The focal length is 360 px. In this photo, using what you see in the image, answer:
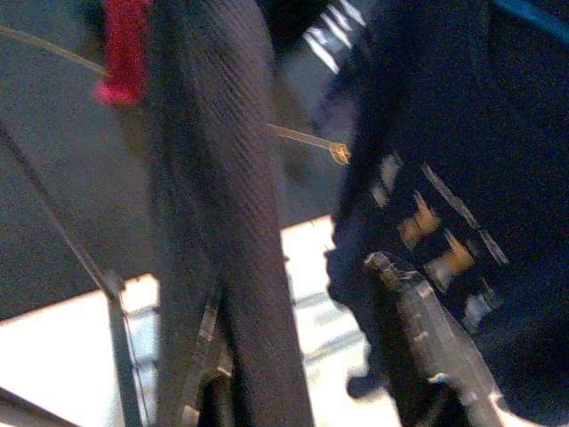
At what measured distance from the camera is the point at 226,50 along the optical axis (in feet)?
0.246

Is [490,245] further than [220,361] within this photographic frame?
Yes

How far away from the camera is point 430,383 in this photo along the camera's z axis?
0.221ft

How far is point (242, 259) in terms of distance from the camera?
7.7 cm

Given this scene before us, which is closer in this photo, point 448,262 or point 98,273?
point 448,262

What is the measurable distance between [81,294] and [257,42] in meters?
0.935

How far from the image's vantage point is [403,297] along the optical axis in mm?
83

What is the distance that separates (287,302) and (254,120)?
0.039 metres

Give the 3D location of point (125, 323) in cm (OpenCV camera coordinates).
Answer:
(-35.8, 24.5, 80.2)

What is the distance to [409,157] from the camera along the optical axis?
36.1 centimetres

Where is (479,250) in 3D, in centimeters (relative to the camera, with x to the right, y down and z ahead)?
(16.7, 3.3, 31.4)

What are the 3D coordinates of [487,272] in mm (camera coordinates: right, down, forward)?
(174, 52, 313)

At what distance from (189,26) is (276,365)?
0.073m

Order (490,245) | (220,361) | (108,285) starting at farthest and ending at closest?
(108,285) > (490,245) > (220,361)

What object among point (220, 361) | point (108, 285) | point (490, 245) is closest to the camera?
point (220, 361)

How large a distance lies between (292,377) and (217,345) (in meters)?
0.017

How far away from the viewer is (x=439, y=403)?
65 millimetres

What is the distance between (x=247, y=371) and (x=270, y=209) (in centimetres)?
3.3

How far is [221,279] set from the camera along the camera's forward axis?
0.080 meters

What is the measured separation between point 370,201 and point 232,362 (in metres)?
0.392

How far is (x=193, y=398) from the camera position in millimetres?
64

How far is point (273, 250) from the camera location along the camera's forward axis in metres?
0.077

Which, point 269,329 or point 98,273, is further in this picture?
point 98,273
